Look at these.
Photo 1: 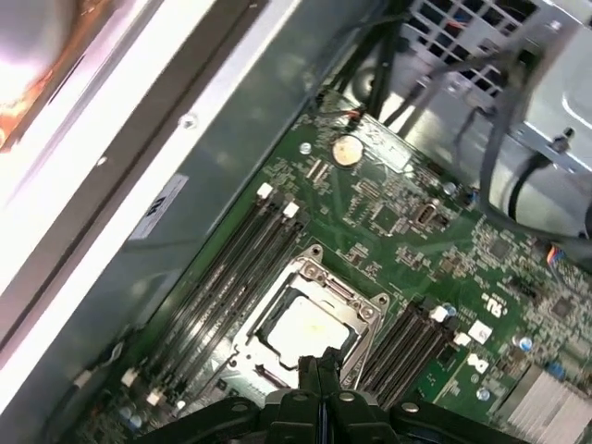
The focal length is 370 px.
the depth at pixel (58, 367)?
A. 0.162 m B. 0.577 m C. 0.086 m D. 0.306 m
A. 0.162 m
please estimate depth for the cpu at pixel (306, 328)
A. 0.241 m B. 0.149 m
A. 0.241 m
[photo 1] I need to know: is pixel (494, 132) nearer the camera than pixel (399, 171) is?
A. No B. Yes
B. Yes
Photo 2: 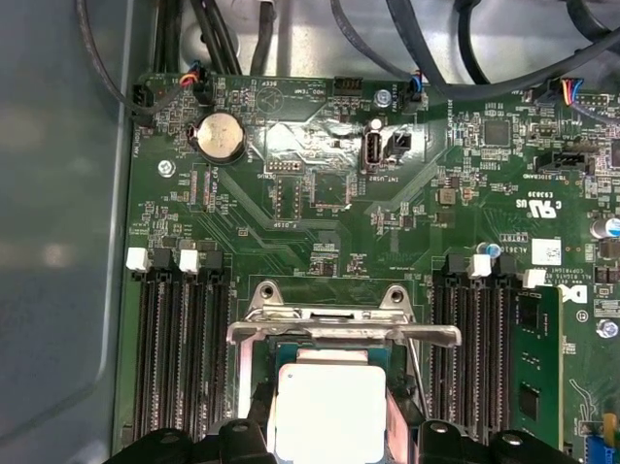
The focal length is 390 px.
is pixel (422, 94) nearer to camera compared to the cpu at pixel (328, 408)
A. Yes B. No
B. No
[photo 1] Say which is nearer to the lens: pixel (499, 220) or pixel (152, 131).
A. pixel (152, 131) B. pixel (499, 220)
A. pixel (152, 131)
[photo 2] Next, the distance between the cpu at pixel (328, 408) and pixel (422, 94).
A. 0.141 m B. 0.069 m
A. 0.141 m
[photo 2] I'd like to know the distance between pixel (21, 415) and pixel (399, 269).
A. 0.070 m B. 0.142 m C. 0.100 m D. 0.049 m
B. 0.142 m
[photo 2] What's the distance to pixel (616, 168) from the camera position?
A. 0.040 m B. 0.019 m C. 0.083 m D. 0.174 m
D. 0.174 m
